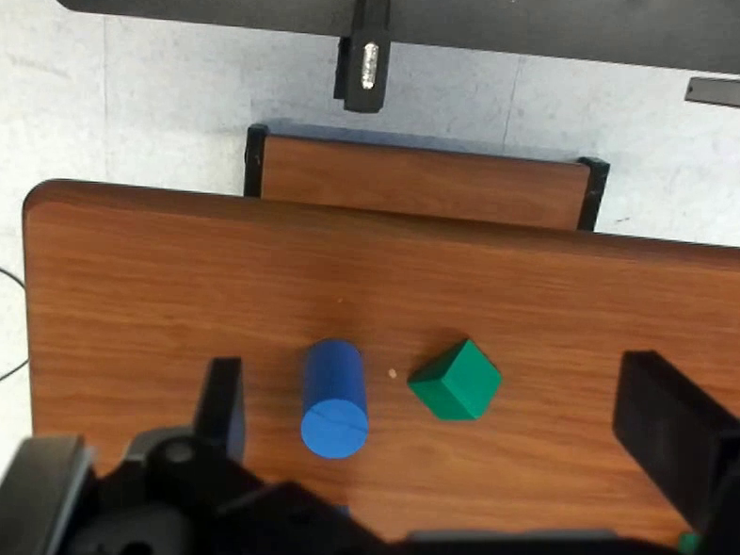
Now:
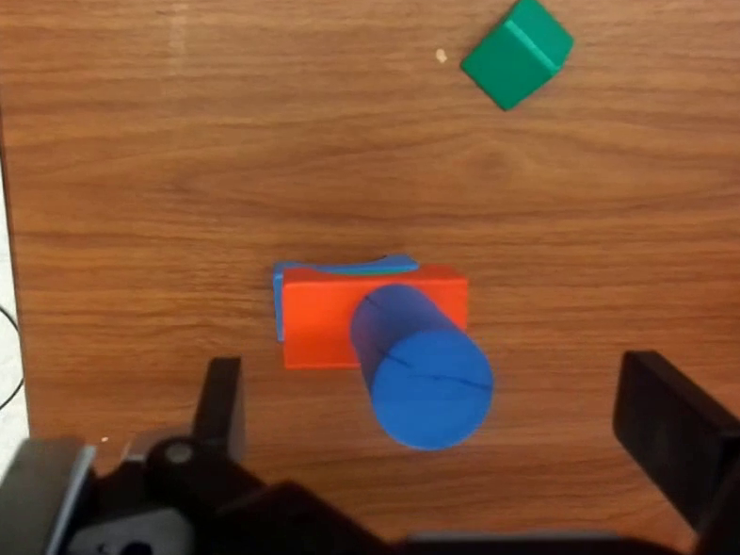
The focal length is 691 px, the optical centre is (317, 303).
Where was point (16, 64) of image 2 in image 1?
[47, 333]
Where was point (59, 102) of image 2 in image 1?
[80, 363]
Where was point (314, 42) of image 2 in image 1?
[292, 346]
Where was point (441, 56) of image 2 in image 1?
[395, 368]
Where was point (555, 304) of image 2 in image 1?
hidden
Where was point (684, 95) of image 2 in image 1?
[592, 420]
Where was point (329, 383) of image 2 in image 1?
out of view
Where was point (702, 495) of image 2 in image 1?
on the gripper
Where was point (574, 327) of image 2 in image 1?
out of view
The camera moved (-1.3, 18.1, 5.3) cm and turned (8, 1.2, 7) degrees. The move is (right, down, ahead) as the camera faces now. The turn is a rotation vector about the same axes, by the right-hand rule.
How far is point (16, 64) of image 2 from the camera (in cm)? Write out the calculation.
Match in image 1: (47, 333)
Lens distortion: small
With the camera's turn undone = (47, 333) rotated by (-8, -1.2, -7) degrees = (37, 466)
Parallax in y = 466 − 64 = 402 px
Pixels from centre = 466 − 303 = 163 px
Depth = (focal length × move down − pixels from centre × move ahead) ÷ parallax = (691 × 18.1 − 163 × 5.3) ÷ 402 = (12507.1 − 863.9) ÷ 402 = 11643.2 ÷ 402 = 29.0 cm
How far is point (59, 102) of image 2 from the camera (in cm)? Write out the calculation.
Match in image 1: (80, 363)
Lens distortion: small
With the camera's turn undone = (80, 363) rotated by (-8, -1.2, -7) degrees = (73, 493)
Parallax in y = 493 − 102 = 391 px
Pixels from centre = 493 − 303 = 190 px
Depth = (focal length × move down − pixels from centre × move ahead) ÷ parallax = (691 × 18.1 − 190 × 5.3) ÷ 391 = (12507.1 − 1007) ÷ 391 = 11500.1 ÷ 391 = 29.4 cm
